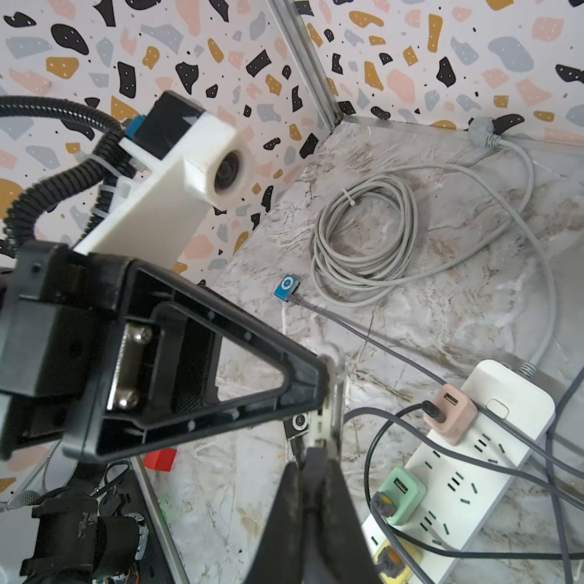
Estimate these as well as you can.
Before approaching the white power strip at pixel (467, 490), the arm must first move 13.9 cm to the right and 19.5 cm down.
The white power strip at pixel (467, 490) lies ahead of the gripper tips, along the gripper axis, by 13.0 cm.
